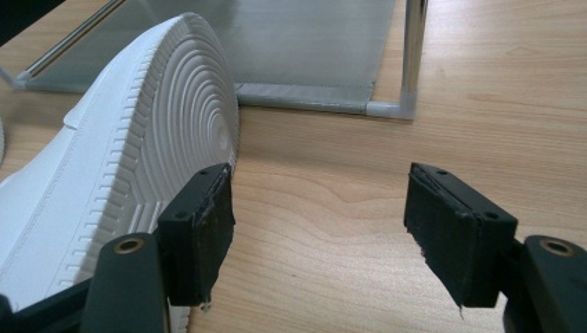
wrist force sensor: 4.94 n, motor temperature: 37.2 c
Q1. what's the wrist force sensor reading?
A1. 4.94 n

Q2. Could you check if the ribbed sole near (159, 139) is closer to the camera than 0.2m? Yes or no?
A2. yes

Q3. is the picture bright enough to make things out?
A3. yeah, it's lit well enough to see things clearly.

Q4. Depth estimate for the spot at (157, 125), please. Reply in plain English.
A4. Somewhere near 0.146m.

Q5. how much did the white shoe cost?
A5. can't tell the price of the shoe from a photo.

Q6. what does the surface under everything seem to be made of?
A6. wood or wood-look laminate

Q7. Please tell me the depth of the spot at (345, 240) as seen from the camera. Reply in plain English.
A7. The camera is 0.183m from the spot at (345, 240).

